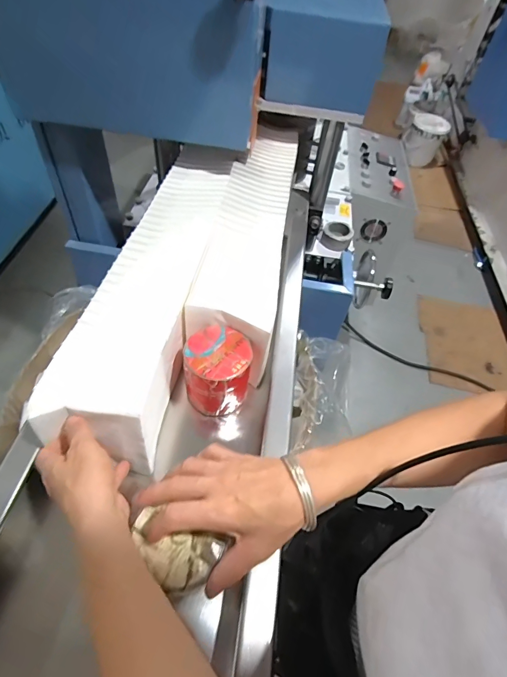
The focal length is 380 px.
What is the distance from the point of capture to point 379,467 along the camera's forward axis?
1.056 feet

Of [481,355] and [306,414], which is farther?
[481,355]

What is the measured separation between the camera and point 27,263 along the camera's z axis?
5.554 ft

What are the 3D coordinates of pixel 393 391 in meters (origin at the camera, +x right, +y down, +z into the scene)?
(0.575, 0.216, 1.545)

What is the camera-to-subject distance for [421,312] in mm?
1758

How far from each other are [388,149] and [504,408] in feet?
4.404

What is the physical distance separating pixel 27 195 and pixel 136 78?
1.333m

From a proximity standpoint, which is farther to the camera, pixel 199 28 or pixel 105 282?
pixel 105 282

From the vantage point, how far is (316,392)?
779 mm

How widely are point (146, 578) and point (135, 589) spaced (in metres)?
0.011

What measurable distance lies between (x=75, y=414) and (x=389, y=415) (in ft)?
4.165

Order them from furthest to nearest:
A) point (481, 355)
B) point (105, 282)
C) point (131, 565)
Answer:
point (481, 355), point (105, 282), point (131, 565)

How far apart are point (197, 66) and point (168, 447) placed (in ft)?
1.877

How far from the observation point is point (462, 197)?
7.531 feet

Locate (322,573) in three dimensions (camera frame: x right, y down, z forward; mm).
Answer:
(66, 224, 360)

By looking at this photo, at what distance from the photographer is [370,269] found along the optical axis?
1.148 metres

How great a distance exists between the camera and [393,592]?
0.251 m

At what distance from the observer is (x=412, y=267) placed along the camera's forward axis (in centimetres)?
208.7

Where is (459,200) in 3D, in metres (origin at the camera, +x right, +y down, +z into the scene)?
(1.276, -0.855, 2.329)

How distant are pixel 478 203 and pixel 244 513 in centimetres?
247.0

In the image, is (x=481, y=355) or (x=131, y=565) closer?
(x=131, y=565)

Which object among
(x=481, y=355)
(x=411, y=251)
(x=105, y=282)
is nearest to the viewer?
(x=105, y=282)

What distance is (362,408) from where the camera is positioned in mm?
1370
